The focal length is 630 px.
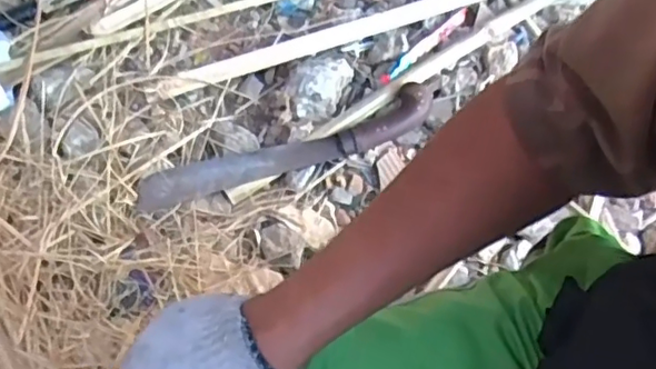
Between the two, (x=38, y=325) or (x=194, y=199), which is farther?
(x=194, y=199)

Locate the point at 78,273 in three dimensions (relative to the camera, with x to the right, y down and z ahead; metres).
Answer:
(-0.283, 0.102, 0.696)

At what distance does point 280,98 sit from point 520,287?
18.73 inches

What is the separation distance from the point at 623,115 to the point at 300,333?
8.36 inches

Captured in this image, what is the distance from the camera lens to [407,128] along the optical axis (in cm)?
83.9

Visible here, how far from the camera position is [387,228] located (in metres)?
0.40

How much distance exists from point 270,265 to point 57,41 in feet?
1.37

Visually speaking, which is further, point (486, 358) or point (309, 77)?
point (309, 77)

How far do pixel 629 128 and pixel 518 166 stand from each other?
0.06 metres

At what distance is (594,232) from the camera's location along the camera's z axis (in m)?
0.46

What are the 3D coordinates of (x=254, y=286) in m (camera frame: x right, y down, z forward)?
(-0.090, 0.123, 0.762)

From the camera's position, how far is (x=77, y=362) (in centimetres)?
66.8

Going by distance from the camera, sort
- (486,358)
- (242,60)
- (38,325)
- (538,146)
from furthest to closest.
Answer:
(242,60), (38,325), (486,358), (538,146)

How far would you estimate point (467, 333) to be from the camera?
428mm

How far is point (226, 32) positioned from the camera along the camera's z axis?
93.0cm

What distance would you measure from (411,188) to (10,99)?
60.1 cm

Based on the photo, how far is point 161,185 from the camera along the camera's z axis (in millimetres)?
783

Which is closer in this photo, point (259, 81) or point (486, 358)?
point (486, 358)

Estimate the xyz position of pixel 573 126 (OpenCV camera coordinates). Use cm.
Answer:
(13.1, -3.2, 35.4)

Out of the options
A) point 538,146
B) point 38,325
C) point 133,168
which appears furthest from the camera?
point 133,168

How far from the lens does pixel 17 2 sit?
0.90m

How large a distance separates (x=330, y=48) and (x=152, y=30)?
251mm

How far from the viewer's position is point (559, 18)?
3.087 feet
